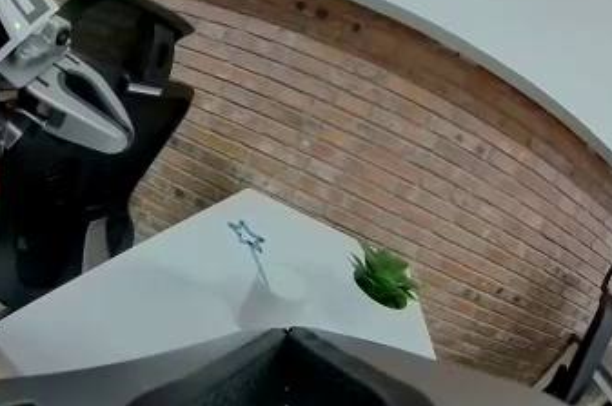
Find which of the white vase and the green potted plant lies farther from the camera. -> the green potted plant
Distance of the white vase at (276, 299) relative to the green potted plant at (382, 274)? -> 0.192 metres
